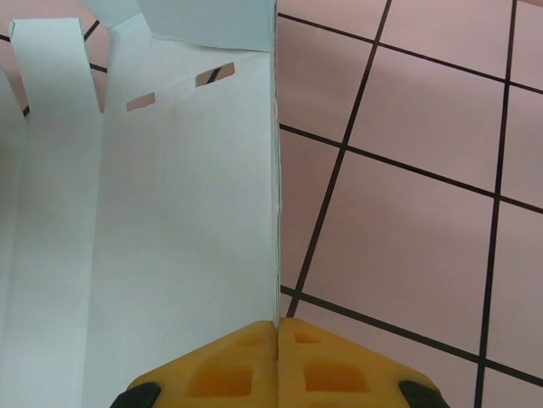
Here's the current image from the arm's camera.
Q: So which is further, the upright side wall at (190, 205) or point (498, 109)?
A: Of the upright side wall at (190, 205) and point (498, 109), the one with the larger depth is point (498, 109).
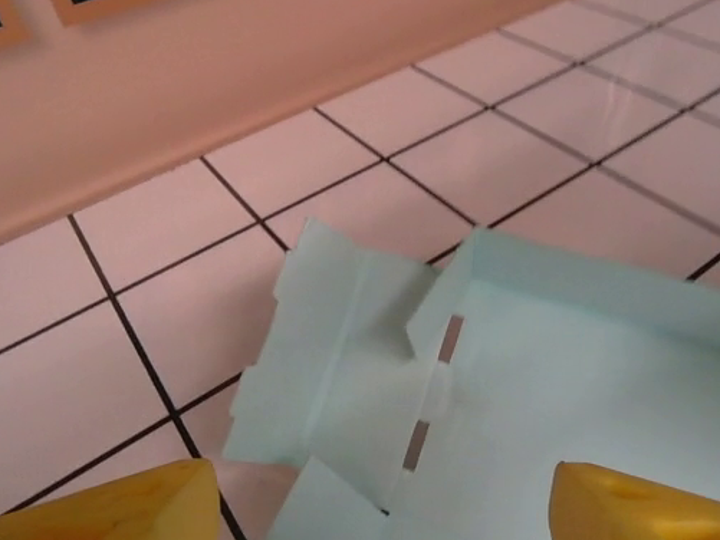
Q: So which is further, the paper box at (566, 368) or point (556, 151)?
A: Of the paper box at (566, 368) and point (556, 151), the one with the larger depth is point (556, 151).
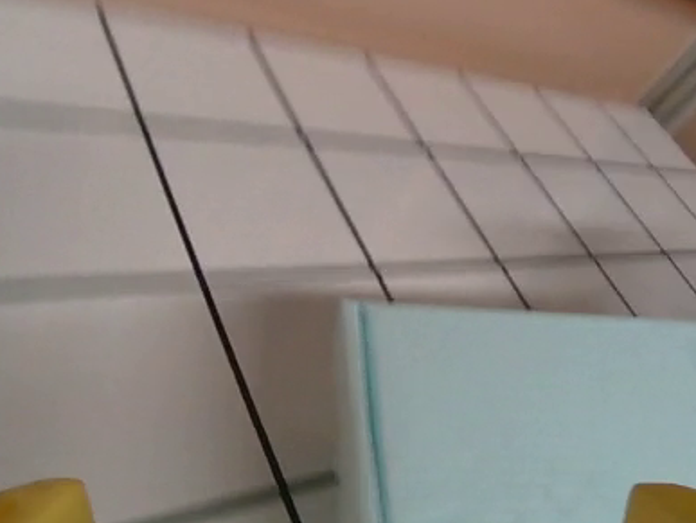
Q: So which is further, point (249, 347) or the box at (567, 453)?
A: Of point (249, 347) and the box at (567, 453), the one with the larger depth is point (249, 347).
